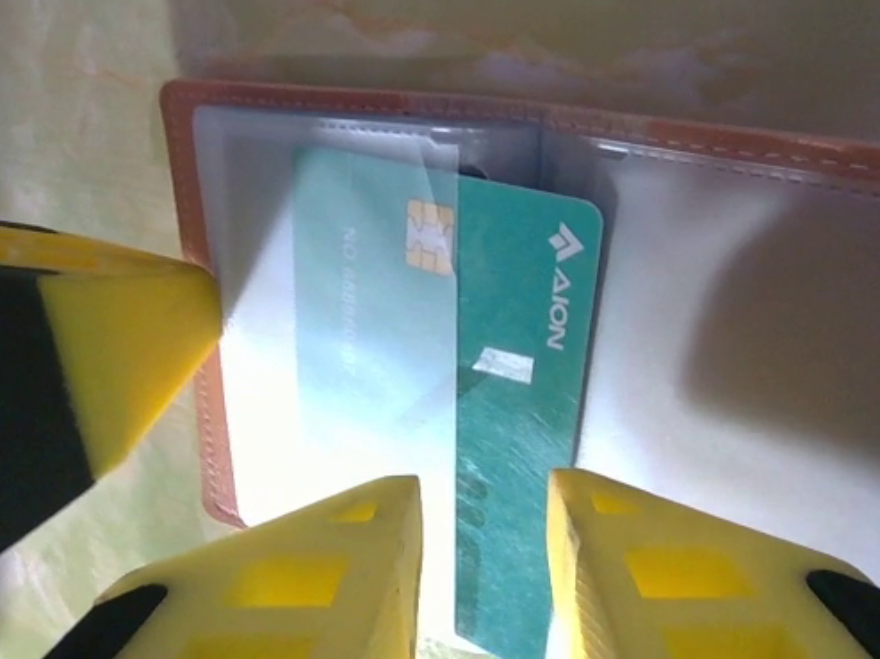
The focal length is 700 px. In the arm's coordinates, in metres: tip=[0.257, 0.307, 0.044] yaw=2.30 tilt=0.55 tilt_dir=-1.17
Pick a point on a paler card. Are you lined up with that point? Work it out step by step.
Paler card: at (364, 314)
Going straight down, the gripper lands at: (539, 444)
Offset right in the picture ≈ -0.032 m
Offset up in the picture ≈ 0.017 m
Picture right, in the arm's axes = (cos(yaw), sin(yaw)) = (cos(2.30), sin(2.30)) = (-0.666, 0.746)
Picture up, in the arm's axes = (-sin(yaw), cos(yaw)) = (-0.746, -0.666)
Move = offset right × picture right + offset up × picture up = -0.032 × (-0.666, 0.746) + 0.017 × (-0.746, -0.666) = (0.009, -0.035) m
Goal = tip + move = (0.257, 0.307) + (0.009, -0.035) = (0.266, 0.272) m
Length of the move = √(0.009² + (-0.035)²) = 0.036 m
Lined up (within 0.02 m)? 0.036 ≥ 0.02, so no
